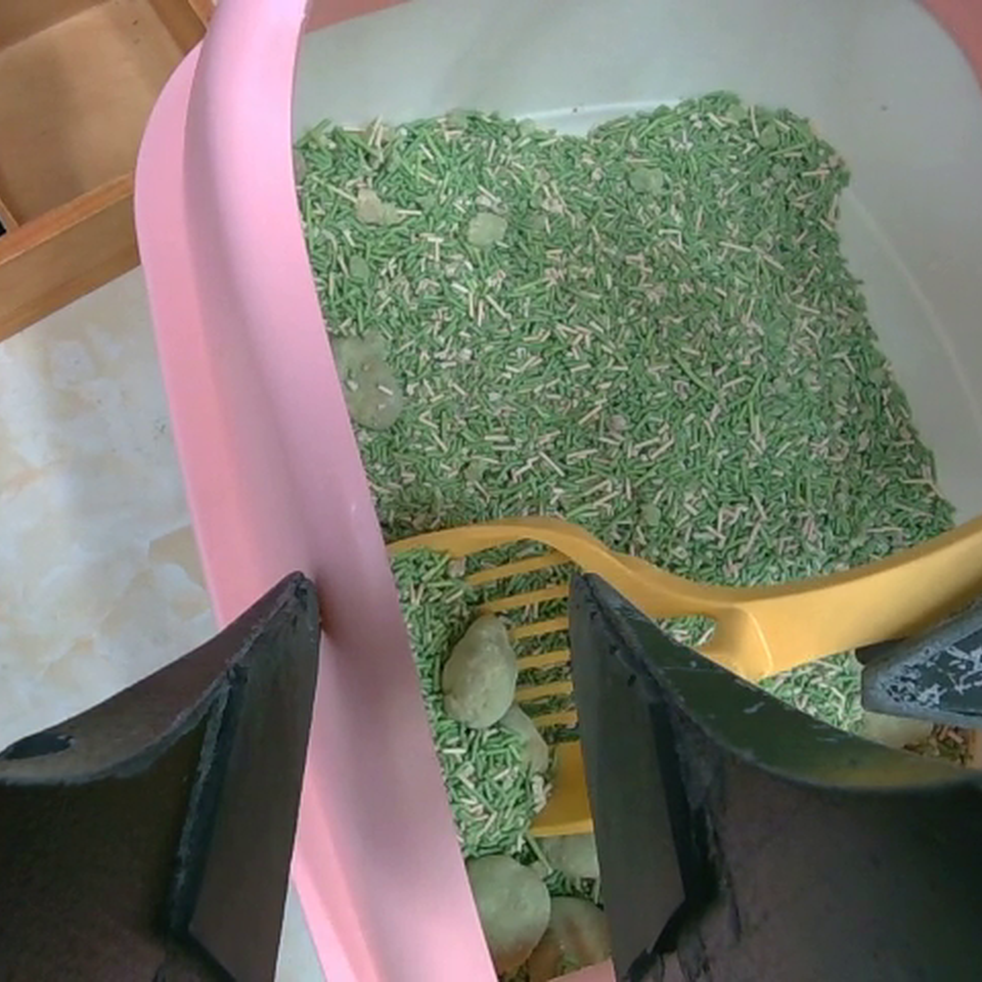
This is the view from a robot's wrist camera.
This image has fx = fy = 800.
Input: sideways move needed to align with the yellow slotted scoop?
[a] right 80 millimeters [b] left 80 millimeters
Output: a
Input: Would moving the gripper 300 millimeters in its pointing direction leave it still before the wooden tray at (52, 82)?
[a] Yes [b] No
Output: b
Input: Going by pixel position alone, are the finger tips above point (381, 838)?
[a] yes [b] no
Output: a
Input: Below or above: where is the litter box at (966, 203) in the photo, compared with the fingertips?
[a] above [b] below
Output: a
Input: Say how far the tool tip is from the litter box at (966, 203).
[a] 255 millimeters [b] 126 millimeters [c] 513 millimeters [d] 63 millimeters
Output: a
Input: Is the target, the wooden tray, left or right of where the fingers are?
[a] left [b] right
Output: a
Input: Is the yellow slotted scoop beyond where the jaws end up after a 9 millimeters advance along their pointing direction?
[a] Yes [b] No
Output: a
